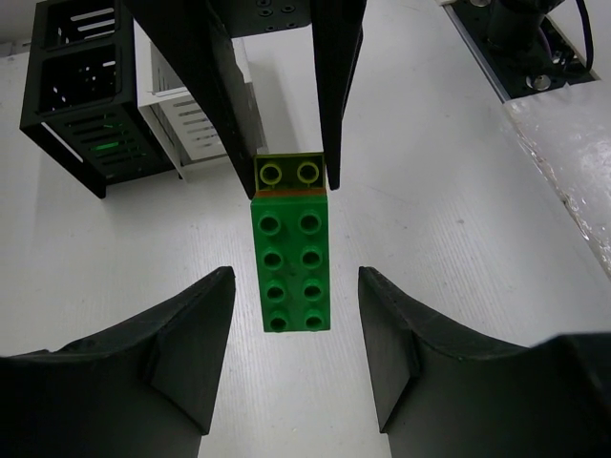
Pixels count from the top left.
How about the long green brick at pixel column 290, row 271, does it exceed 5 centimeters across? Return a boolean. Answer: False
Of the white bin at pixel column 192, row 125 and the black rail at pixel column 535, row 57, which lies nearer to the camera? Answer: The white bin, it seems.
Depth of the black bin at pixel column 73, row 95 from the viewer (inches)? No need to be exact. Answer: The depth is 16 inches.
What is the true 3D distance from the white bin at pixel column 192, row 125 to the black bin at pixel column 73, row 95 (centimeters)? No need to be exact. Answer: I'd say 15 centimeters.
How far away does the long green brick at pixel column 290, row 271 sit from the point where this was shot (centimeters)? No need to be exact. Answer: Maybe 16 centimeters.
